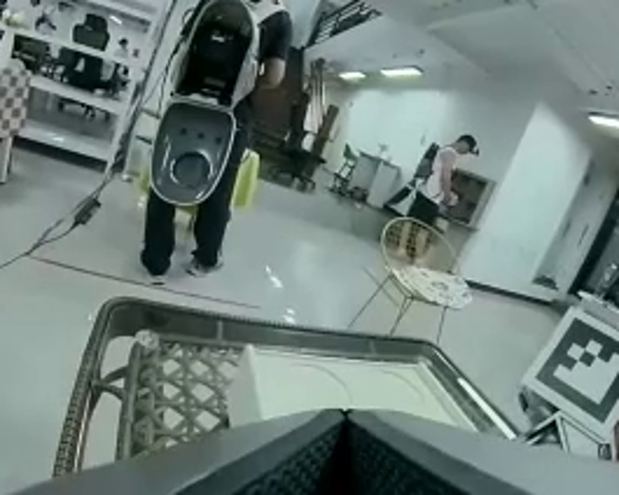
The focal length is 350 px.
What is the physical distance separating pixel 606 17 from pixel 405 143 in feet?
10.99

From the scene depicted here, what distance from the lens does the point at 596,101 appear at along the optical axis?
3207 millimetres

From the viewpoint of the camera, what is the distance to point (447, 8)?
3093 millimetres

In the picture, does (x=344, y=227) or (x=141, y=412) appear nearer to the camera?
(x=141, y=412)

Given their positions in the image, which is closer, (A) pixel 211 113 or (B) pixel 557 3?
(A) pixel 211 113

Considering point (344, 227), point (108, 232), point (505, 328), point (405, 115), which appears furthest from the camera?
point (405, 115)

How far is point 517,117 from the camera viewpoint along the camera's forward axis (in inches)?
138.77

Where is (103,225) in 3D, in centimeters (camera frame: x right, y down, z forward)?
(-130.9, -13.2, 210.3)

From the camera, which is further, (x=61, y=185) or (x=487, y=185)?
(x=487, y=185)

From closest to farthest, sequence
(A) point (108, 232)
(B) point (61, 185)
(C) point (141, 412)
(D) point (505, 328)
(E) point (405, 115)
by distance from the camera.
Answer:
(C) point (141, 412), (A) point (108, 232), (B) point (61, 185), (D) point (505, 328), (E) point (405, 115)

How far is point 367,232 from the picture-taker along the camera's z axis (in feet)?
14.78

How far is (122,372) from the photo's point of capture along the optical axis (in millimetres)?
398

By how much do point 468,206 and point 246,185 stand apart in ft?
9.60

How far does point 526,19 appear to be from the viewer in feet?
8.46

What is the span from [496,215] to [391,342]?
12.381 feet

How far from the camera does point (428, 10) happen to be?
3.36 m

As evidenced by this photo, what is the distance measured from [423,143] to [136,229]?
13.475 ft

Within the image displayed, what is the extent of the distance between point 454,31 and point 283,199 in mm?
2911

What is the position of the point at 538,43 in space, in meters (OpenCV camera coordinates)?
(2.349, -2.147, 2.871)

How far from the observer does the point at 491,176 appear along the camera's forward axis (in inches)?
148.25

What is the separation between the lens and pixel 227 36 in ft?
4.24

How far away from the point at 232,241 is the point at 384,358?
215.8cm

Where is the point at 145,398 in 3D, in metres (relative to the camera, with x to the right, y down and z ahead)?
(-0.183, 0.167, 0.363)
